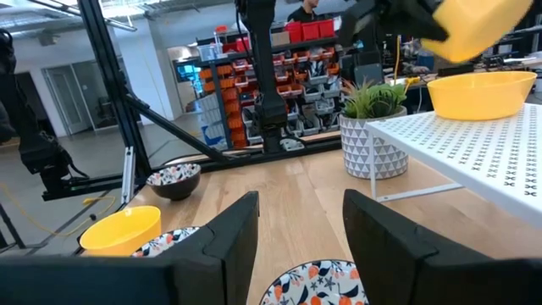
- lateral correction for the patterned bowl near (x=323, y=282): Right
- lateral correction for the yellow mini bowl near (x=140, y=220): Left
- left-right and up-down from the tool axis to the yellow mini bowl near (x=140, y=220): Left by 0.239 m and down by 0.215 m
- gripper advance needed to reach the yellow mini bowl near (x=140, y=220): 0.303 m
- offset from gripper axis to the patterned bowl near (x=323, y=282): Right by 0.038 m and down by 0.155 m
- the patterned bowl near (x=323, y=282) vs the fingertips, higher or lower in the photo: Lower
